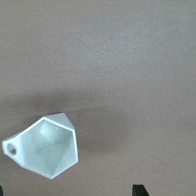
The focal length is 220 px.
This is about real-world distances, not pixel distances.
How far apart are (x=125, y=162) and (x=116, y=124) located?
0.07 meters

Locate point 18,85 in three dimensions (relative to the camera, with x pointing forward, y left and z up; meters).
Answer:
(0.372, 0.138, 0.021)

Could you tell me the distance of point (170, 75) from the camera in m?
0.38

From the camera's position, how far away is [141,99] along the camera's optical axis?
1.264ft

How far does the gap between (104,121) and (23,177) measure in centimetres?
18.4

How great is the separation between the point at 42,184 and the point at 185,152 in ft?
0.88

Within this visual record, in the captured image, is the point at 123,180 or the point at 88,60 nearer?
the point at 88,60

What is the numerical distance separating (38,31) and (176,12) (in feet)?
0.74

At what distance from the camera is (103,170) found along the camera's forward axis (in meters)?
0.40

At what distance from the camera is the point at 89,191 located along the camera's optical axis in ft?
1.31

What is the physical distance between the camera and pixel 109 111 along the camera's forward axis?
0.39 m

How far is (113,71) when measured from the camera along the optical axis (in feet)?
1.24

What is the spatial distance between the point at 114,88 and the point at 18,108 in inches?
6.69

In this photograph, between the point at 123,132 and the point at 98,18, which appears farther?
the point at 123,132

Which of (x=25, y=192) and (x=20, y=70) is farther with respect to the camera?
(x=25, y=192)

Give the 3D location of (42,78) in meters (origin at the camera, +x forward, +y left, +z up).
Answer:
(0.373, 0.095, 0.032)

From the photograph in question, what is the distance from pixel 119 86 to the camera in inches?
14.99

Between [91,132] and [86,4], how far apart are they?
21.5 cm

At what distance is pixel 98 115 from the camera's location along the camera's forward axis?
1.264ft

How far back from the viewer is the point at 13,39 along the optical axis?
1.186 ft

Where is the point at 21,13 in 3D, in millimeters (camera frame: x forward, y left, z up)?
(357, 125, 138)
